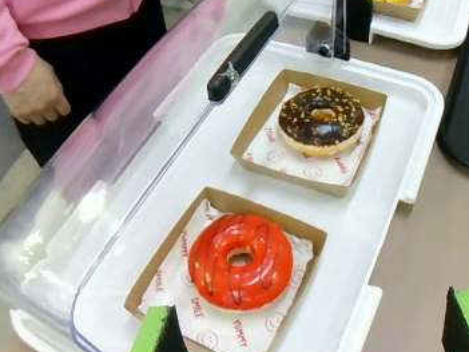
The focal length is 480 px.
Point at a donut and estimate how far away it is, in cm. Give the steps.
Position in the image: (235, 283)
Edge pixels: (189, 262), (291, 262)
Size in pixels = 291 - 189 = 102 px
Real size: about 9.0 cm
Depth = focal length * real size / size in pixels = 480 * 9.0 / 102 = 42.4 cm
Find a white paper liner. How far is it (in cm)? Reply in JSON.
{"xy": [241, 336], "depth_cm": 40.3}
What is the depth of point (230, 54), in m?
0.329
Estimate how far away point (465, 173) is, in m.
0.508
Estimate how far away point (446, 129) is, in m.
0.545
